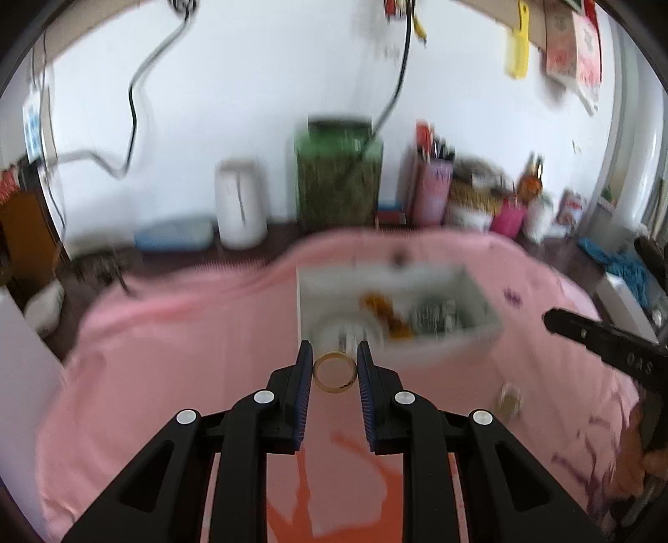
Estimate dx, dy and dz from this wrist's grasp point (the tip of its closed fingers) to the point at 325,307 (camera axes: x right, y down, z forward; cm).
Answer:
(-1.0, -1.1, 13.3)

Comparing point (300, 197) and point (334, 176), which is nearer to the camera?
point (334, 176)

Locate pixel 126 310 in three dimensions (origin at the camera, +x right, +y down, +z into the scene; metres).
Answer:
(-0.238, 0.030, 0.222)

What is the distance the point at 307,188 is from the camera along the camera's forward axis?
0.328 metres

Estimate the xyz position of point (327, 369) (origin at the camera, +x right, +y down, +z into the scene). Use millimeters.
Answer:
(-4, 44, 127)

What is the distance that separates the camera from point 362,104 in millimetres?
313

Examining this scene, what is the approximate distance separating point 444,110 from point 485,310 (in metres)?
0.334

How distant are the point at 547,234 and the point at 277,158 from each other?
617mm

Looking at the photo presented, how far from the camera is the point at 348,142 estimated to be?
0.282 m

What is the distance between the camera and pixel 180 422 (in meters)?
0.058

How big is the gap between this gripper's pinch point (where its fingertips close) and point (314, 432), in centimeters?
8.9

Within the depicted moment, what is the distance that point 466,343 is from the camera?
0.641 ft

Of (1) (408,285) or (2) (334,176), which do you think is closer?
(1) (408,285)

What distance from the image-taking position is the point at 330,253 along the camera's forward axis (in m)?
0.317

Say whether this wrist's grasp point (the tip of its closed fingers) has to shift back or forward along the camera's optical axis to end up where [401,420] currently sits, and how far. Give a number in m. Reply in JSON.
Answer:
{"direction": "back", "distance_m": 0.062}

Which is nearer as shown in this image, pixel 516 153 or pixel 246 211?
pixel 246 211

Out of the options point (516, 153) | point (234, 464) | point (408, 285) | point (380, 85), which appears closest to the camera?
point (234, 464)

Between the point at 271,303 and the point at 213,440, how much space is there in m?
0.210

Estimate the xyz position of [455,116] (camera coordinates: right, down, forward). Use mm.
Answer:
(207, -288, 337)

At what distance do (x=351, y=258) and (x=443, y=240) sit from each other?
15.6cm

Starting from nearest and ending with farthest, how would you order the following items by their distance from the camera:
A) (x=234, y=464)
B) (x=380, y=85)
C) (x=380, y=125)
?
1. (x=234, y=464)
2. (x=380, y=85)
3. (x=380, y=125)

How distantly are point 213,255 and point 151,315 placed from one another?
13.3cm

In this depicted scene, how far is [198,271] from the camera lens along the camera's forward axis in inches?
10.75

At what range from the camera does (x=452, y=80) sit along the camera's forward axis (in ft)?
0.951

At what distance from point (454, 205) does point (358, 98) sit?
0.759 feet

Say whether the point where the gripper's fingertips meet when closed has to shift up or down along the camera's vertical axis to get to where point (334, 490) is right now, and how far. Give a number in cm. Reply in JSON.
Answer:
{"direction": "down", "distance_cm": 10.9}

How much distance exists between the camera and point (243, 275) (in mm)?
277
